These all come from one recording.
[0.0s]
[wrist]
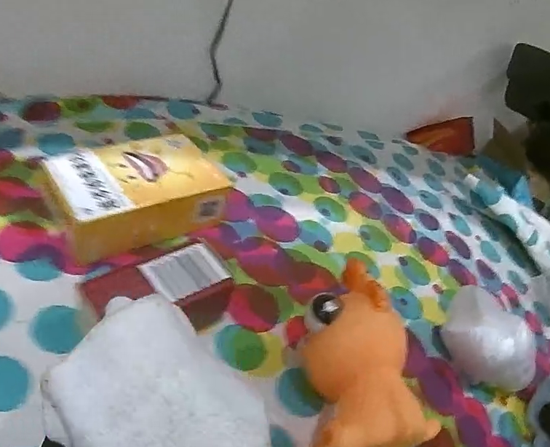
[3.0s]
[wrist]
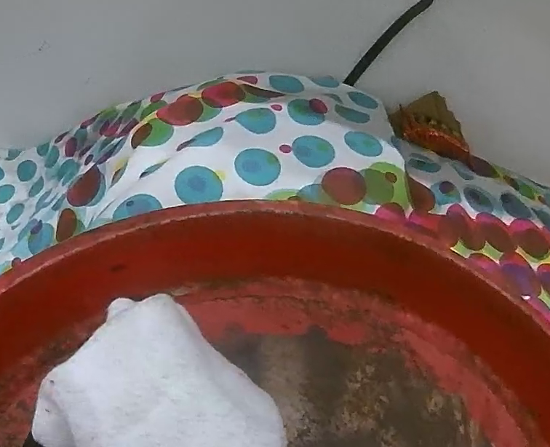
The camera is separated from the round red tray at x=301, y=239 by 20.1 centimeters.
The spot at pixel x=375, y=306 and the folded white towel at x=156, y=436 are 14.8 centimeters apart.
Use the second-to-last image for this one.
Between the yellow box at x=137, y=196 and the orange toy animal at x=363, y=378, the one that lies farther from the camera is the yellow box.
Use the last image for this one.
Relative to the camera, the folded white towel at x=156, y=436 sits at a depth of 8.3 centimeters.
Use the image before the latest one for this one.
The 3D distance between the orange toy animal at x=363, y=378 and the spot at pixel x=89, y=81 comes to 27.8 centimeters.
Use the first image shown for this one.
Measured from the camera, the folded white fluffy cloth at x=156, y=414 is 8.4 centimeters away.
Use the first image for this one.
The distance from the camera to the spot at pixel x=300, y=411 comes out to 18.5 centimeters.
